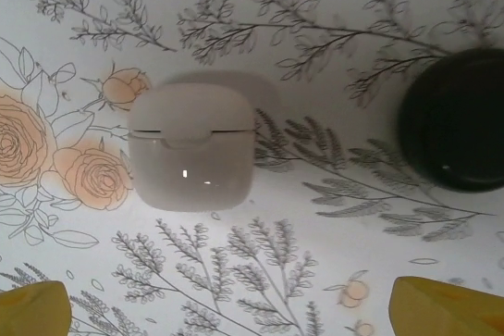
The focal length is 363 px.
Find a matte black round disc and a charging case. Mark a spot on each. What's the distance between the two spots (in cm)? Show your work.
Matte black round disc: at (462, 120), depth ≈ 11.7 cm
Charging case: at (190, 148), depth ≈ 12.5 cm
Difference across the image ≈ 9.0 cm
Depth difference = 12.5 - 11.7 = 0.8 cm
Straight-line distance = √(difference across the image² + depth difference²) = √(9.0² + 0.8²) = 9.0 cm
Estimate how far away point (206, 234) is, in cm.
15.2
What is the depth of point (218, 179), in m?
0.130
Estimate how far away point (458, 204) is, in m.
0.142
